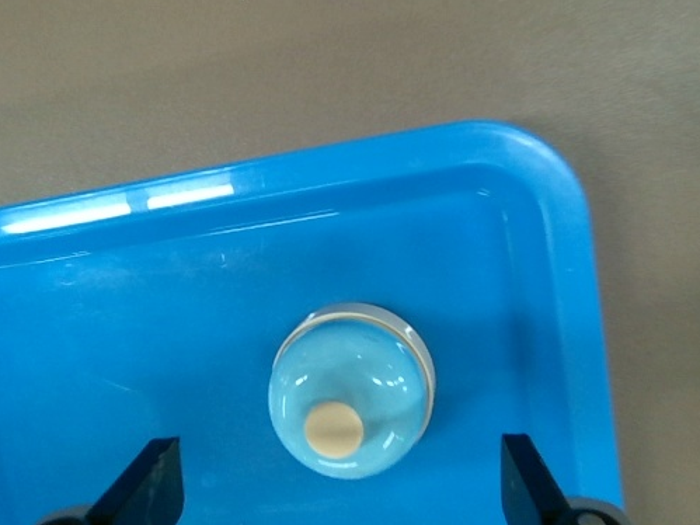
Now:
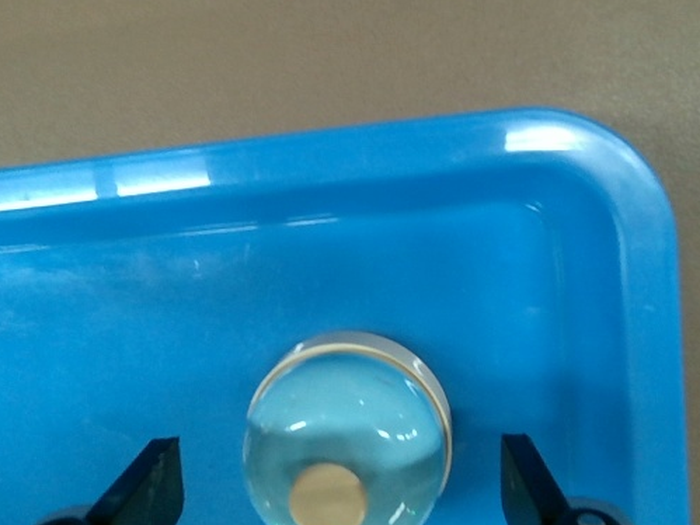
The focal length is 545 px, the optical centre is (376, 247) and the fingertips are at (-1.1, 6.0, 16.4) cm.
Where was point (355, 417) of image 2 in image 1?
[354, 368]
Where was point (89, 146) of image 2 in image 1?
[131, 168]
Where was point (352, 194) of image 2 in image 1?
[342, 194]
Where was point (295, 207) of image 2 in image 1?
[298, 207]
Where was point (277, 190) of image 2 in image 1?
[281, 196]
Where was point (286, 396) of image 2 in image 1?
[300, 355]
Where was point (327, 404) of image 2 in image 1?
[331, 359]
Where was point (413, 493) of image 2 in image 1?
[401, 424]
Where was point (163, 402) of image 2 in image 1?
[202, 366]
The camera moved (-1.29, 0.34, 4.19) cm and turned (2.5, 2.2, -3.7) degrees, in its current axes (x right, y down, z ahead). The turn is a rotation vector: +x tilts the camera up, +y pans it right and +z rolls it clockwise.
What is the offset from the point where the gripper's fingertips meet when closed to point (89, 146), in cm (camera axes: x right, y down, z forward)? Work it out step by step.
Same point in image 1: (131, 168)
Lens distortion: small
Corrected for the turn = (131, 168) rotated by (-2.5, -2.2, 3.7) degrees = (112, 174)
Shift in y = 174 − 146 = 28 px
Pixels from centre = 174 − 247 = -73 px
Depth = (focal length × move down − pixels from centre × move ahead) / shift = (545 × 0.34 − (-73) × 4.19) / 28 = (185.3 − (-305.87)) / 28 = 491.17 / 28 = 17.5 cm
Right of the camera = (x − centre x) × depth / focal length = (89 − 376) × 17.5 / 545 = -9.2 cm
Down from the camera = (y − centre y) × depth / focal length = (146 − 247) × 17.5 / 545 = -3.2 cm
From the fingertips = (right, down, depth) − fingertips = (-9.2, -3.2, 17.5) − (-1.1, 6.0, 16.4) = (-8.1, -9.2, 1.1) cm
Would closing now pinch that exact spot? no
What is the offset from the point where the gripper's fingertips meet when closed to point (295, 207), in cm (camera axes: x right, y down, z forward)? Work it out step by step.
Same point in image 1: (298, 207)
Lens distortion: small
Corrected for the turn = (298, 207) rotated by (-2.5, -2.2, 3.7) degrees = (279, 225)
Shift in y = 225 − 207 = 18 px
Pixels from centre = 225 − 247 = -22 px
Depth = (focal length × move down − pixels from centre × move ahead) / shift = (545 × 0.34 − (-22) × 4.19) / 18 = (185.3 − (-92.18)) / 18 = 277.48 / 18 = 15.4 cm
Right of the camera = (x − centre x) × depth / focal length = (295 − 376) × 15.4 / 545 = -2.3 cm
Down from the camera = (y − centre y) × depth / focal length = (207 − 247) × 15.4 / 545 = -1.1 cm
From the fingertips = (right, down, depth) − fingertips = (-2.3, -1.1, 15.4) − (-1.1, 6.0, 16.4) = (-1.2, -7.1, -1.0) cm
Would closing now pinch that exact spot? no
